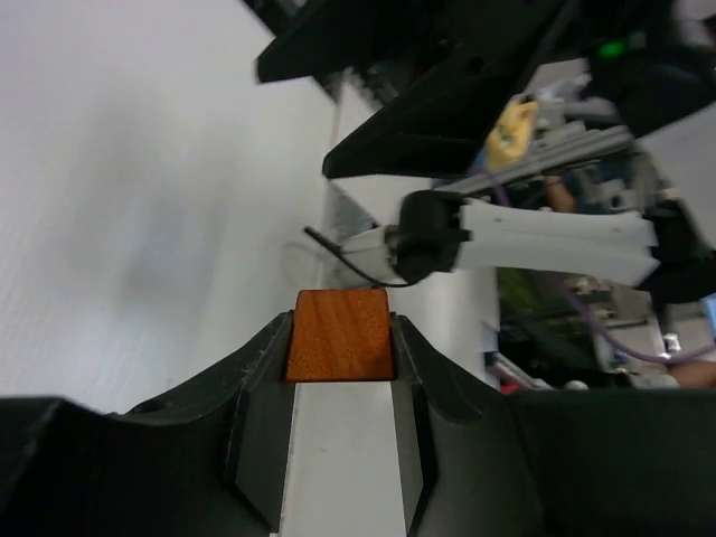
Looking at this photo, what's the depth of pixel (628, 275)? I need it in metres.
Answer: About 0.440 m.
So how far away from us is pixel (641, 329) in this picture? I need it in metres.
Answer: 2.552 m from the camera.
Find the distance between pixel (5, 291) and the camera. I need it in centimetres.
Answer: It's about 26.4 cm away.
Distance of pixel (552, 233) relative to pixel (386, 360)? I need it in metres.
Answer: About 0.373 m.
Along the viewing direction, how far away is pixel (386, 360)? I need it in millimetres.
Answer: About 117 mm from the camera.
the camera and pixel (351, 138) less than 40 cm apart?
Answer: yep
